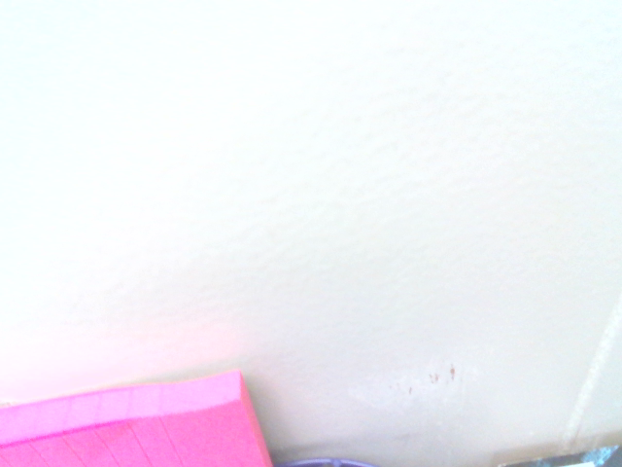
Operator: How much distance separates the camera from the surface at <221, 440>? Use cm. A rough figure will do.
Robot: About 17 centimetres from the camera.
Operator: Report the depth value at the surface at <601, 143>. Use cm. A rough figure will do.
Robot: Approximately 13 centimetres.
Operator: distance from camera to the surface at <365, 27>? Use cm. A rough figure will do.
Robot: The depth is 10 centimetres.
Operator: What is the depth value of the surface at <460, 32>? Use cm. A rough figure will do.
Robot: Roughly 11 centimetres from the viewpoint.
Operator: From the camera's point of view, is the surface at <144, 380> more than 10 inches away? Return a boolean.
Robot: False
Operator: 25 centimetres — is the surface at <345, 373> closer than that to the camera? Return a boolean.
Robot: True
